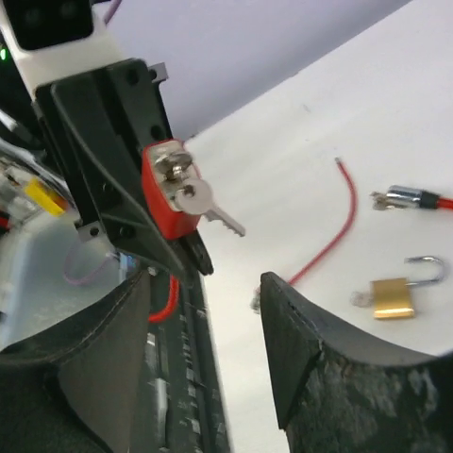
1. Seen in the photo, is the red lock at (160, 186) positioned left or right of the brass padlock at (391, 294)?
left
2. If the red lock at (160, 186) stays put, does the brass padlock at (391, 294) need a nudge closer to the camera or farther from the camera to meet it?
closer
3. Down or up: in the picture, where is the silver key at (194, 198) compared with the brass padlock at (391, 294)?
up
